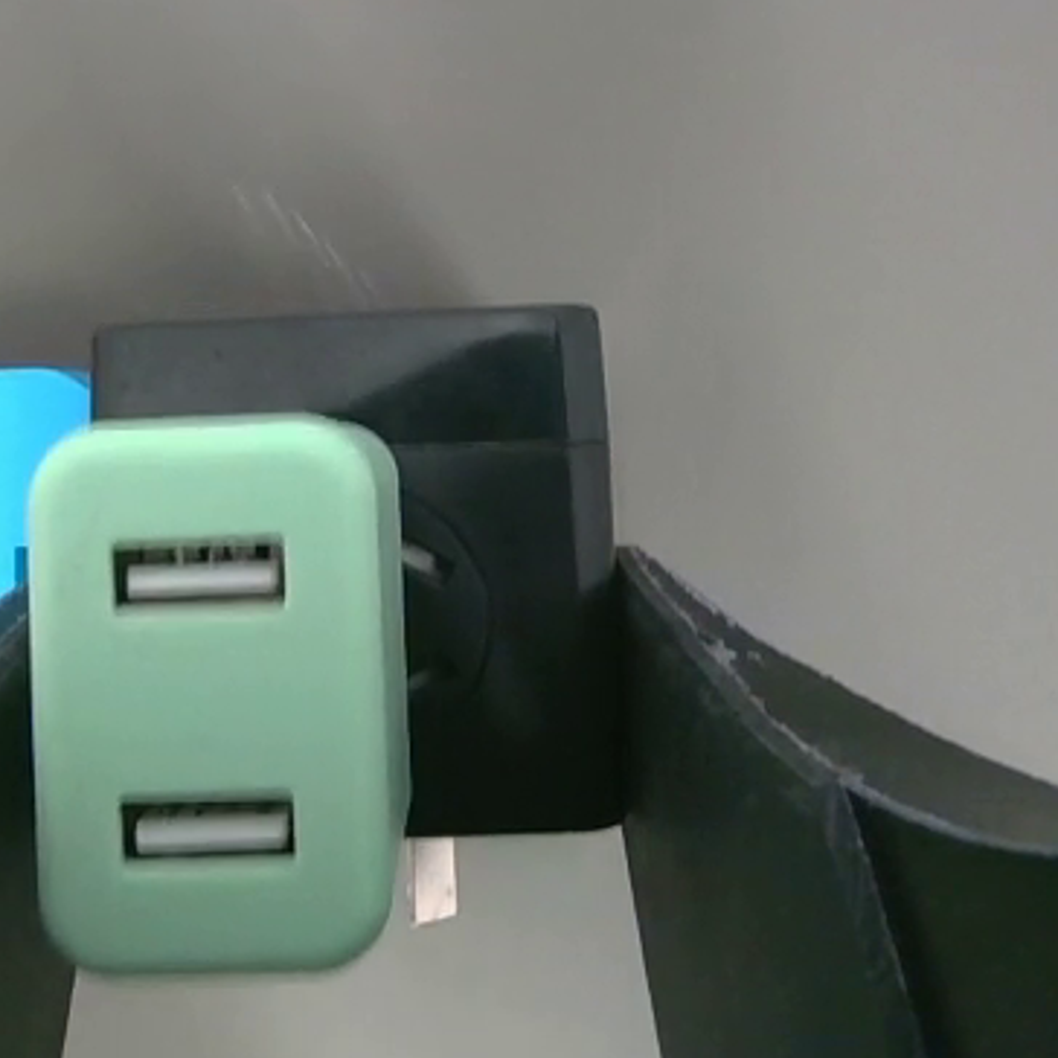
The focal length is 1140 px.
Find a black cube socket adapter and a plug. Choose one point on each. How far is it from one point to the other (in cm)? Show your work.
Black cube socket adapter: pixel (489, 405), depth ≈ 12.6 cm
Plug: pixel (210, 559), depth ≈ 9.1 cm
Gap in the image plane ≈ 2.8 cm
Depth gap = 12.6 - 9.1 = 3.5 cm
Total distance = sqrt(gap in the image plane^2 + depth gap^2) = sqrt(2.8^2 + 3.5^2) = 4.5 cm
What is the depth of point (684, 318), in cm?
19.7
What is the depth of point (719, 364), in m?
0.197
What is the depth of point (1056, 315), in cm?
19.6
